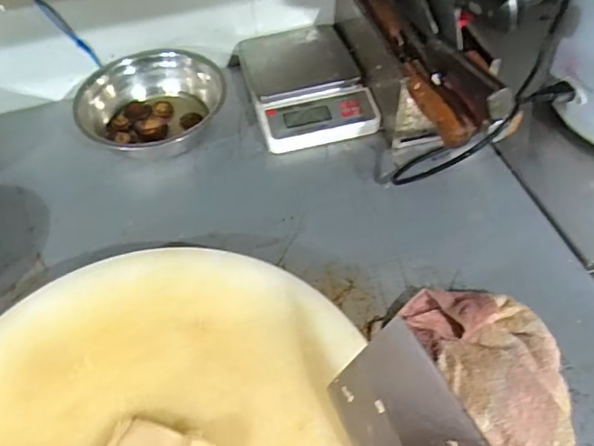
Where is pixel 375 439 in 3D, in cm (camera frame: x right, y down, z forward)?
(5.7, 15.7, 38.5)

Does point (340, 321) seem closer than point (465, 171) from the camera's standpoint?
Yes

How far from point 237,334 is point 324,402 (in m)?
0.101

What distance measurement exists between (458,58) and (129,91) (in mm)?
426

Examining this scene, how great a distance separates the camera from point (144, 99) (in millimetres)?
721

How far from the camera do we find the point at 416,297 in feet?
1.779

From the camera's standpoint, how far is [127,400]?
44.6cm

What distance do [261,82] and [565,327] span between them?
48.3 cm

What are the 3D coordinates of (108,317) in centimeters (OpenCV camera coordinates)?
(-17.8, 8.9, 48.4)

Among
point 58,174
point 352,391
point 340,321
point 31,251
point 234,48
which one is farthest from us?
point 234,48

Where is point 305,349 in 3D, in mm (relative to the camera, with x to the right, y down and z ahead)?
(7, 113, 468)

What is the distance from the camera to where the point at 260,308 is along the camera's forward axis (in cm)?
49.3

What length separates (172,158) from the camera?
686 millimetres

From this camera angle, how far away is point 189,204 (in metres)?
0.650

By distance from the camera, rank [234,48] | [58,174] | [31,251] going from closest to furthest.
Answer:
[31,251] < [58,174] < [234,48]

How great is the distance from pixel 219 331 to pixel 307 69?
426 millimetres

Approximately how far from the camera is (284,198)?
2.152 feet

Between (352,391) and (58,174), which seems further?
(58,174)

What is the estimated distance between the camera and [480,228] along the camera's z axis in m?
0.595

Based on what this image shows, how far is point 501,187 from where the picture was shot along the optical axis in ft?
2.053

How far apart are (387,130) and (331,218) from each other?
0.155m

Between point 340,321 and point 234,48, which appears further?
point 234,48

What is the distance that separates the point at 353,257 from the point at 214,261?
16.4 cm
